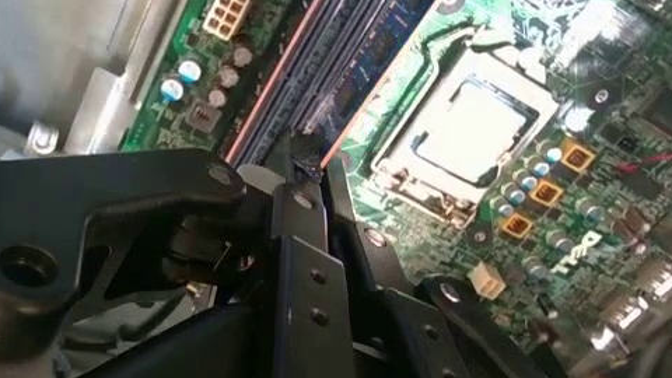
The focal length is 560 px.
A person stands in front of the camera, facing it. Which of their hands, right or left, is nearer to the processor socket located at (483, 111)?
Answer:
Left
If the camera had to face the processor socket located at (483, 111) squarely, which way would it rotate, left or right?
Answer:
Right
